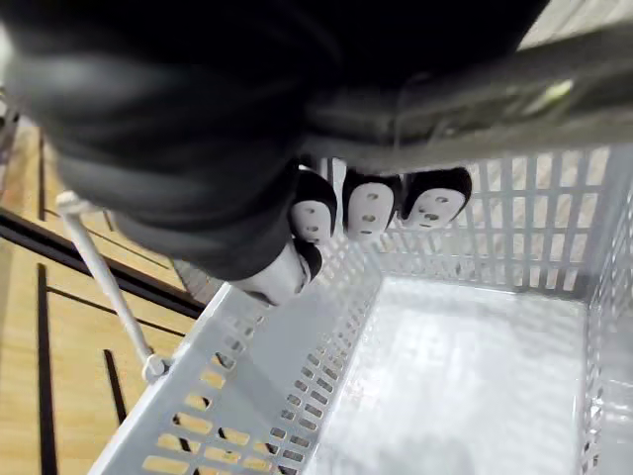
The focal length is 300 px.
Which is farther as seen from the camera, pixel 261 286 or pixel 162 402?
pixel 162 402

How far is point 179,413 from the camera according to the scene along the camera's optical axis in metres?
0.180

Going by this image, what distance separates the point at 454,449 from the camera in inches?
10.01

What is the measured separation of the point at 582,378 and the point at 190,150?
33.3cm

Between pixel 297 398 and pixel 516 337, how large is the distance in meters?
0.212

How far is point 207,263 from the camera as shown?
0.248 ft

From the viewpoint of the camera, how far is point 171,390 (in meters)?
0.171

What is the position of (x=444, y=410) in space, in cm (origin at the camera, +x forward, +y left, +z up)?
(27.3, -12.5, -14.7)

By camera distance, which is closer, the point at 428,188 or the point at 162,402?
the point at 428,188

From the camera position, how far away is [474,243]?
0.923 ft

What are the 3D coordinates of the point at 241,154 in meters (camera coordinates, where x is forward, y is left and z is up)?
(0.057, 0.013, 0.018)

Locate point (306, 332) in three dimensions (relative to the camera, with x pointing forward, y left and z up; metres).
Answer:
(0.276, 0.002, -0.076)

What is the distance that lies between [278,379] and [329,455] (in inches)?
4.27

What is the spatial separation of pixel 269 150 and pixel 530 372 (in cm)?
31.1

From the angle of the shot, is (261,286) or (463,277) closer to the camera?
(261,286)

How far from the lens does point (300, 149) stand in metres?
0.068

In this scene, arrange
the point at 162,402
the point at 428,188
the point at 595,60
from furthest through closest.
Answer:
the point at 162,402 → the point at 428,188 → the point at 595,60

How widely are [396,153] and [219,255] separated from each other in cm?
4.6

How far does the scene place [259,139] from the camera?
5.8 cm

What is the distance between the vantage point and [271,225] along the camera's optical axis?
0.244ft

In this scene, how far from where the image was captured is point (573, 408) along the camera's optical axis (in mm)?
234

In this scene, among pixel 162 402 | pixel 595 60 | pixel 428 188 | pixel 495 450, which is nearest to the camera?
pixel 595 60

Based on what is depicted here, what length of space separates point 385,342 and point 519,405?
12.7 cm
